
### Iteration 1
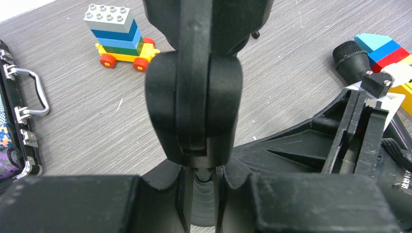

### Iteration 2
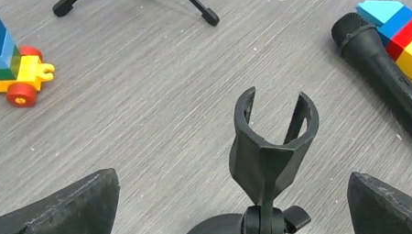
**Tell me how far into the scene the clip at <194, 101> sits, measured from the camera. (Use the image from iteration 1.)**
I'd estimate 5.4 centimeters.

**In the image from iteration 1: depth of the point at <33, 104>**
I'd say 37.1 centimeters.

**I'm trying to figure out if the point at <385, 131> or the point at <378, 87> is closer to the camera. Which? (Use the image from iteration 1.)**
Pretty sure it's the point at <378, 87>.

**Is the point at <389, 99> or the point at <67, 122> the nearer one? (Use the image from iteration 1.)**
the point at <389, 99>

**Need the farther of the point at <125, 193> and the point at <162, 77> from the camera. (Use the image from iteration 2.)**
That's the point at <162, 77>.

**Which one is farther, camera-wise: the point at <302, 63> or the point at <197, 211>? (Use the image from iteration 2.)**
I'd go with the point at <302, 63>.

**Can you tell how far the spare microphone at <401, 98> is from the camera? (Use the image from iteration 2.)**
The depth is 41.3 centimeters.

